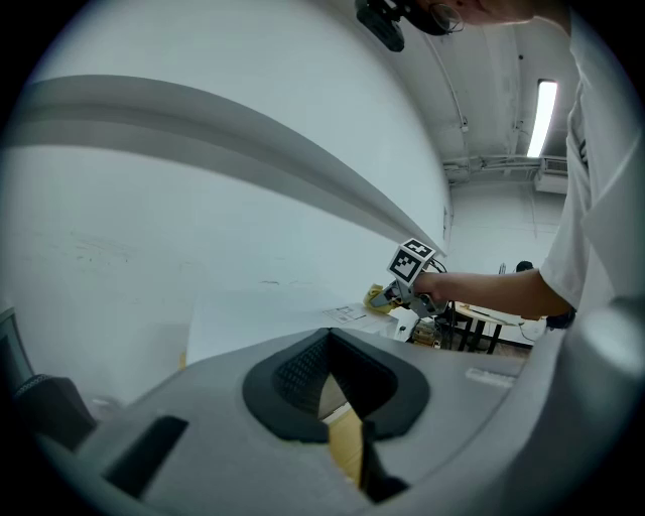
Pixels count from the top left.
Q1. Estimate how far from the lens point (x=444, y=340) is. Answer in mm.
A1. approximately 1997 mm

Q2. For this image, determine the depth of point (x=435, y=224). Answer in mm.
A2. approximately 1649 mm

Q3. Seen from the camera, which is farther off, point (x=302, y=141) or point (x=402, y=171)?
A3. point (x=402, y=171)

Q4. Point (x=212, y=210) — depth? Answer in mm.
A4. approximately 412 mm

Q5. Please tell me the depth of point (x=447, y=202) as seen from the camera. Answer in mm.
A5. approximately 2403 mm

Q6. Depth to point (x=345, y=317), please. Answer in mm.
A6. approximately 340 mm

